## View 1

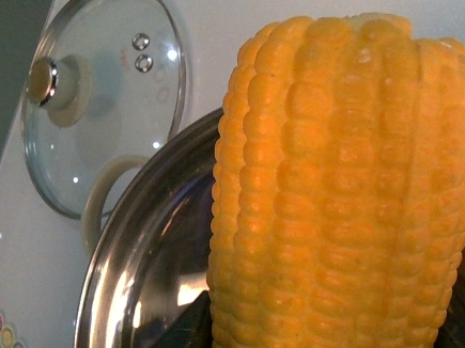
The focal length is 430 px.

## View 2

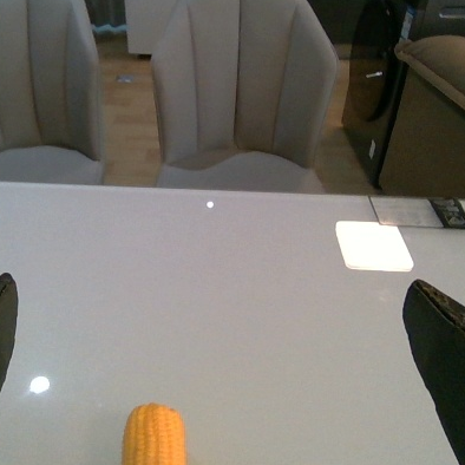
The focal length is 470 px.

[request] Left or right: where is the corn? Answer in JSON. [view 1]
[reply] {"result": "right"}
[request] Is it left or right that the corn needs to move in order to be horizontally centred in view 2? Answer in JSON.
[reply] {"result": "right"}
